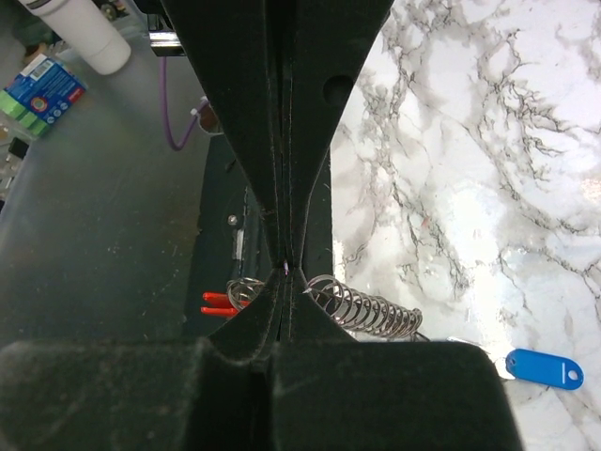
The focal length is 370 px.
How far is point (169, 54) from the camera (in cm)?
13.9
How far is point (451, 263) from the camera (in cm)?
32.3
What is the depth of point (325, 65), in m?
0.088
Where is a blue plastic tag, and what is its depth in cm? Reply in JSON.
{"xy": [551, 370], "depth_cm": 26.3}
